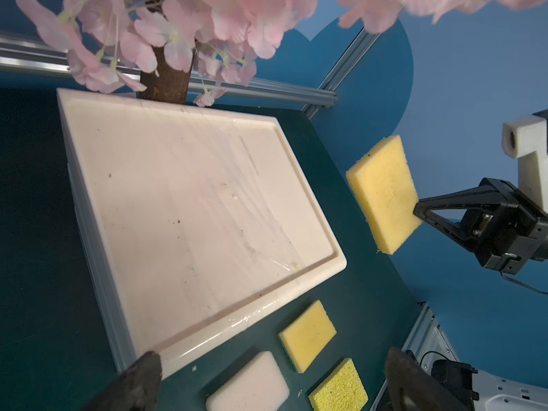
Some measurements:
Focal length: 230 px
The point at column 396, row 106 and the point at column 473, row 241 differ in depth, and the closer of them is the point at column 473, row 241.
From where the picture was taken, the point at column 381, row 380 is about 47.7 centimeters away.
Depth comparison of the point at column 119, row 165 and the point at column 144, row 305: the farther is the point at column 119, row 165.
